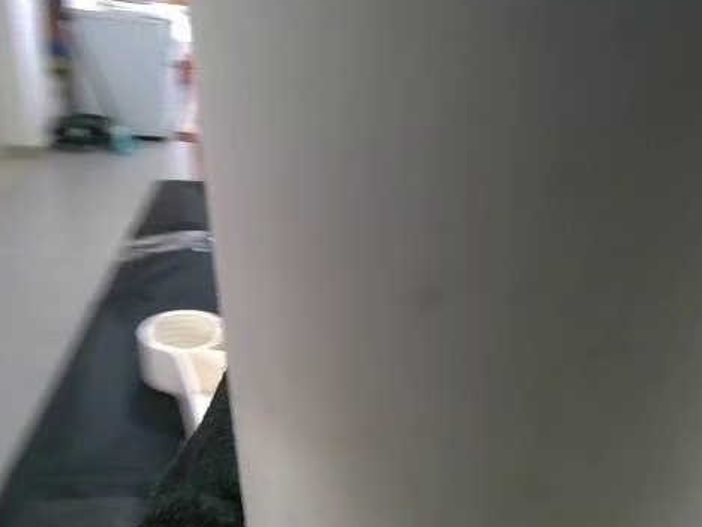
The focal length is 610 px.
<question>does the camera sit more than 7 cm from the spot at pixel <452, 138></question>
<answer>No</answer>
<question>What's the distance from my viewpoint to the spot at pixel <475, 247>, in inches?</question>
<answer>~1.7 in</answer>
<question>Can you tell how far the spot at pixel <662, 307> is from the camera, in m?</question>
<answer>~0.044 m</answer>
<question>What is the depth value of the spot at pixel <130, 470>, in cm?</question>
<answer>~33.8 cm</answer>
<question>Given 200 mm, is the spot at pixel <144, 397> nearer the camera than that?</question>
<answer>No</answer>
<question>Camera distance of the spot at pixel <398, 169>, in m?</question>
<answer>~0.044 m</answer>
